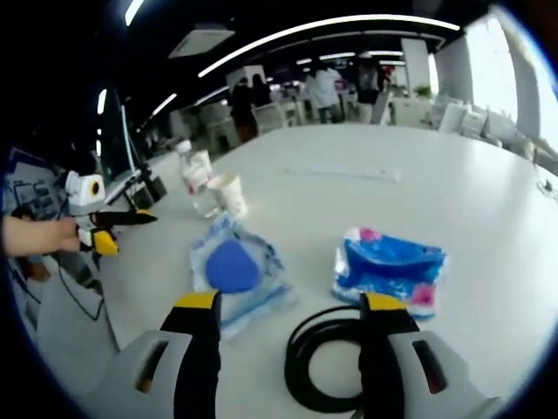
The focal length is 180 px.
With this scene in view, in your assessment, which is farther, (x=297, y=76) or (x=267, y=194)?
(x=297, y=76)

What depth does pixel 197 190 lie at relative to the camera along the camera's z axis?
1.163ft

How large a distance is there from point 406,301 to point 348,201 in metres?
0.218

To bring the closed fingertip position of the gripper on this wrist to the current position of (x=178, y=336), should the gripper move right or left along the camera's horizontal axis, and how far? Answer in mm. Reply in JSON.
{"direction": "left", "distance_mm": 54}

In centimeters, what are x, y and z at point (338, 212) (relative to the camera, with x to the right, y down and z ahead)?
(9.0, 0.0, 31.6)

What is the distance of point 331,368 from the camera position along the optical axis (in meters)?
0.126

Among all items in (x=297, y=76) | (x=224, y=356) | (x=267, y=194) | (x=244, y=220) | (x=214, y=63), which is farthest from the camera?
(x=214, y=63)

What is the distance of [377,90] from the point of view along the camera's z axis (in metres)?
1.832

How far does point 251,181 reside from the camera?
1.662 feet

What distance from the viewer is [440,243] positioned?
202mm

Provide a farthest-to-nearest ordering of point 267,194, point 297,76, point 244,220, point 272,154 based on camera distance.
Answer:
point 297,76 > point 272,154 > point 267,194 > point 244,220

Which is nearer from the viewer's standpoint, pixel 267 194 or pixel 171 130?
pixel 267 194

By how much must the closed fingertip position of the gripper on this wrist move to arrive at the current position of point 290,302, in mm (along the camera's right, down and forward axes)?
(-7, 51, 73)

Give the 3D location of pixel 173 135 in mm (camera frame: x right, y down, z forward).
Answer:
(-2954, -2004, 3842)

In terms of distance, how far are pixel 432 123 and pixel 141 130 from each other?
19.638ft

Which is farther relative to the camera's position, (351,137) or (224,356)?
(351,137)

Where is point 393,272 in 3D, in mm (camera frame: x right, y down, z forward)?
(122, 69, 179)

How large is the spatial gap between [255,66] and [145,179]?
4.686m

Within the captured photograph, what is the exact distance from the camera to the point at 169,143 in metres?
3.797

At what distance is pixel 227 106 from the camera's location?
13.497ft

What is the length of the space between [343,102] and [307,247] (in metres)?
3.405

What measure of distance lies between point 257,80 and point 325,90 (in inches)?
52.50

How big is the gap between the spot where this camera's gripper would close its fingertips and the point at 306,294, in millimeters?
90

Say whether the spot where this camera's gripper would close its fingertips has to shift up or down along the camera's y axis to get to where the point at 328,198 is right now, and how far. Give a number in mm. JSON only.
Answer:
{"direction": "up", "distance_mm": 83}

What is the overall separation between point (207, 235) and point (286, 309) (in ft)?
0.659

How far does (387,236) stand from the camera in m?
0.232

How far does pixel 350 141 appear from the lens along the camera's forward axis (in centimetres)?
62.2
